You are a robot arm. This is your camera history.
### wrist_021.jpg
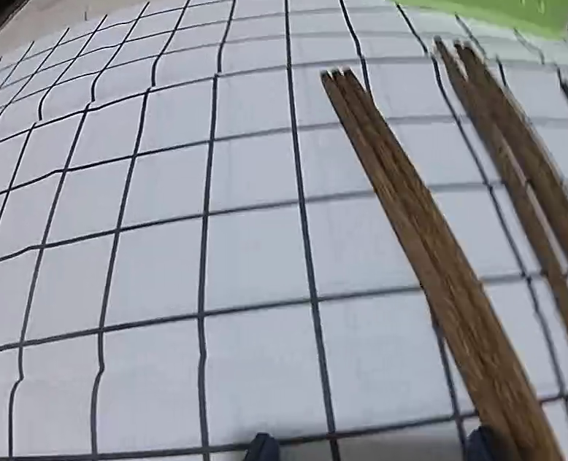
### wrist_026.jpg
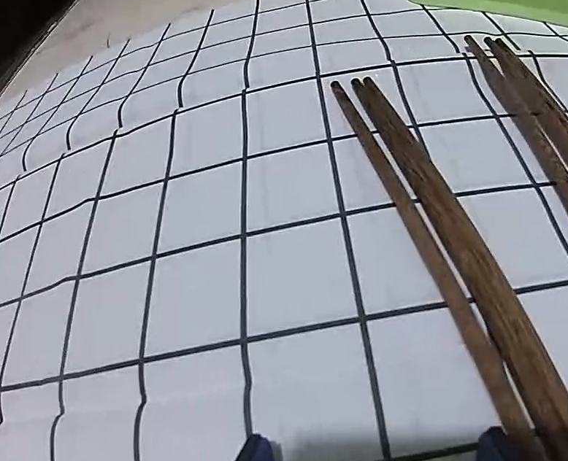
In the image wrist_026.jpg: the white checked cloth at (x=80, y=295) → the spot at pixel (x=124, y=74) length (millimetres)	204
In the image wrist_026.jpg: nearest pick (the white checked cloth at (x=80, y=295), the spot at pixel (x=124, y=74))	white checked cloth at (x=80, y=295)
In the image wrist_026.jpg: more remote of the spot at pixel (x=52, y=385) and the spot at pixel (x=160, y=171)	spot at pixel (x=160, y=171)
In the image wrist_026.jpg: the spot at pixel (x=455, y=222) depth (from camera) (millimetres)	156
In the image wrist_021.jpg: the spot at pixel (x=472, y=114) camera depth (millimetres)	209
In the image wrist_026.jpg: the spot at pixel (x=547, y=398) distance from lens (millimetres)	108
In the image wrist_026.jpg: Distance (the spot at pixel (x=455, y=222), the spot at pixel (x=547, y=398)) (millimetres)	72
